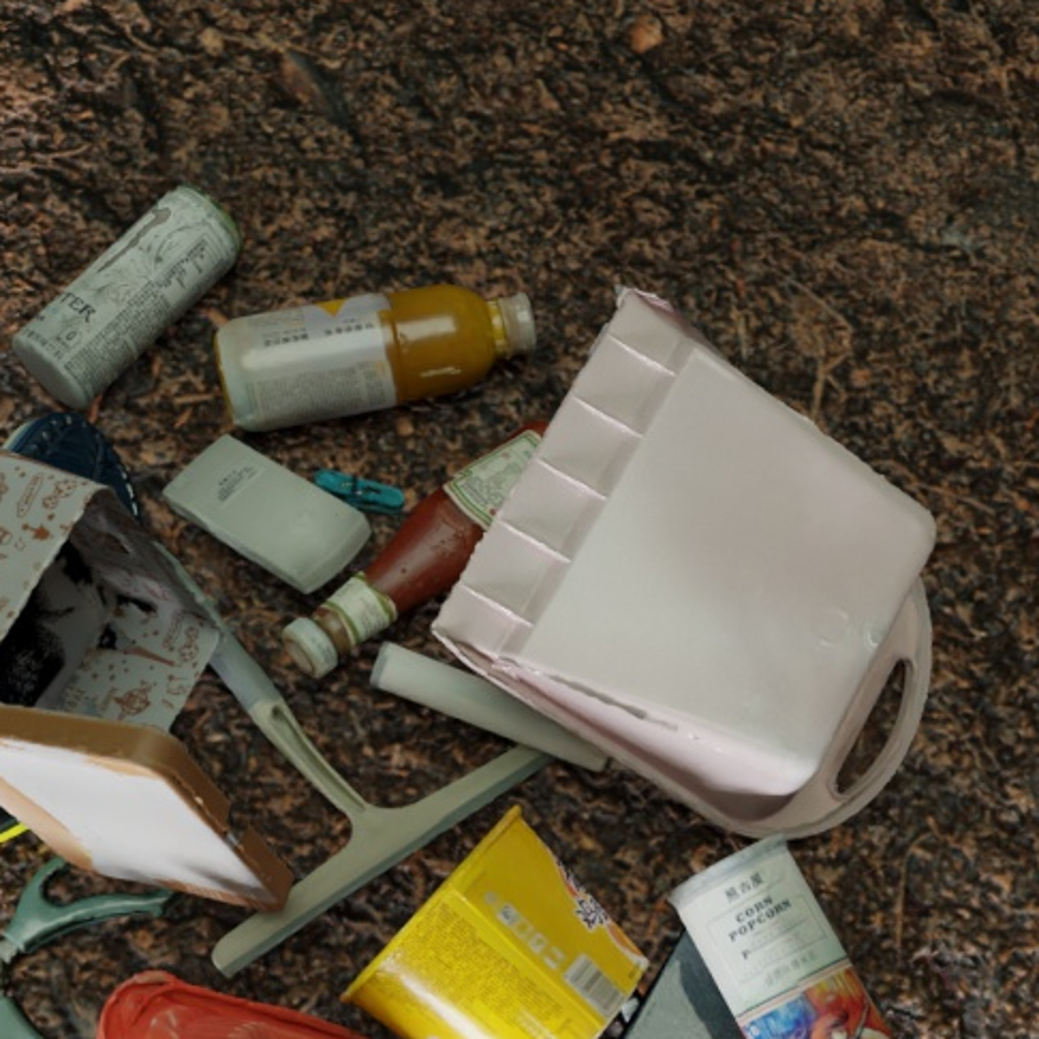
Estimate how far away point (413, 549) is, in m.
1.093
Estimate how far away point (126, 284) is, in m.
1.153
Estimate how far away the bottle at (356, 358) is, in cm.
117.1
